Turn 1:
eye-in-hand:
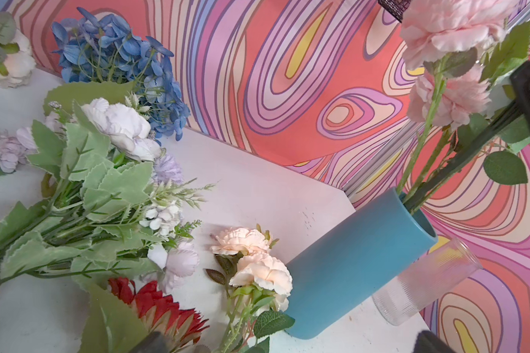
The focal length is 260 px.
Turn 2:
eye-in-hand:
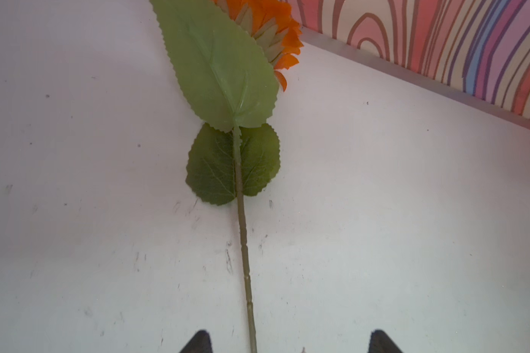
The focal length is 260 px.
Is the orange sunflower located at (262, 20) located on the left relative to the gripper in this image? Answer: yes
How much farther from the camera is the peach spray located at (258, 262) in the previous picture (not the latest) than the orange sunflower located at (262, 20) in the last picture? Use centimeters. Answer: 12.2
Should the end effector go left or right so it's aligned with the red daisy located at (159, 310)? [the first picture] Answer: left
